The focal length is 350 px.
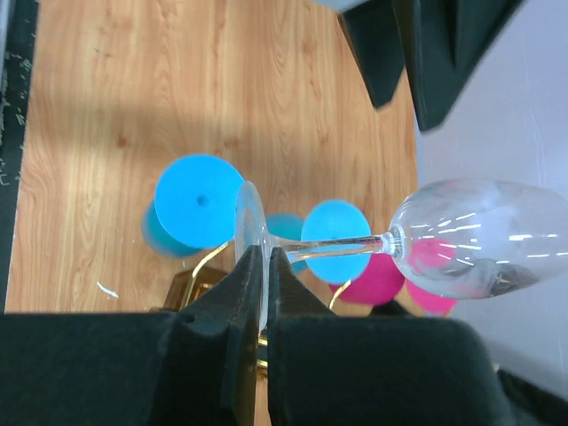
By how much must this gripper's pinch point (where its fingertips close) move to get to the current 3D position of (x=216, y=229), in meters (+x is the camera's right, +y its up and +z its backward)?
(-0.045, 0.005, -0.125)

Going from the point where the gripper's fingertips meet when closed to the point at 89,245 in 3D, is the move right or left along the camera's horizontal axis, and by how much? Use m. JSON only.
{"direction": "left", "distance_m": 0.253}

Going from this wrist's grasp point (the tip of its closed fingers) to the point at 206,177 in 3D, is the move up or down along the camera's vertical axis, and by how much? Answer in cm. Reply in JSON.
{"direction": "up", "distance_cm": 4.7}

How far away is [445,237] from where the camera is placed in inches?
6.78

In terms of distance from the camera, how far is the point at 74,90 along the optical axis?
479 millimetres

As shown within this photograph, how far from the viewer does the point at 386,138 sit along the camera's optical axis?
2.390 ft

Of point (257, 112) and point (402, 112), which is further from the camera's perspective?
point (402, 112)

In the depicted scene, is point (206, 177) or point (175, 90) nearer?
point (206, 177)

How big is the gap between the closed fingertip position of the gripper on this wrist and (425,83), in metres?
0.13

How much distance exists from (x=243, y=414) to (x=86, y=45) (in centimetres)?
57.3

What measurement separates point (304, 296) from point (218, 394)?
3.7 cm

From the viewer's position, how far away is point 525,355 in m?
0.55

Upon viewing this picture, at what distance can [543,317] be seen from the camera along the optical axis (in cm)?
53.0

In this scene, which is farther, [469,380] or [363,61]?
[363,61]

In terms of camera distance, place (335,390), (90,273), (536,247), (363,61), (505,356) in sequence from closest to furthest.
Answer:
(335,390), (536,247), (363,61), (90,273), (505,356)

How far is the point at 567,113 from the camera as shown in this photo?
1.693 ft

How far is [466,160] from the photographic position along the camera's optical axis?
0.66 meters

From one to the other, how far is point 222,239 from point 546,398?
47.1 cm

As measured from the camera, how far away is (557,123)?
0.53 meters

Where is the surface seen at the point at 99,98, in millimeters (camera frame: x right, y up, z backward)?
(-261, 161, -492)

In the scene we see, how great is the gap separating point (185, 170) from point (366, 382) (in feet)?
0.85

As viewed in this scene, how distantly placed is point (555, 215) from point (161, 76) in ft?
1.74

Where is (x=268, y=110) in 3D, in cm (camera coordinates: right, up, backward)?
(-2.3, 17.8, -61.2)

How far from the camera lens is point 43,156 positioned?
17.79 inches

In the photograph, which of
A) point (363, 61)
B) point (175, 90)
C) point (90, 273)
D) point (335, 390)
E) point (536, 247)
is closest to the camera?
point (335, 390)

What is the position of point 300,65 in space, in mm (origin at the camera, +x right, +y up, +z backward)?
(36, 277, -655)

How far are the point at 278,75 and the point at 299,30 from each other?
0.380ft
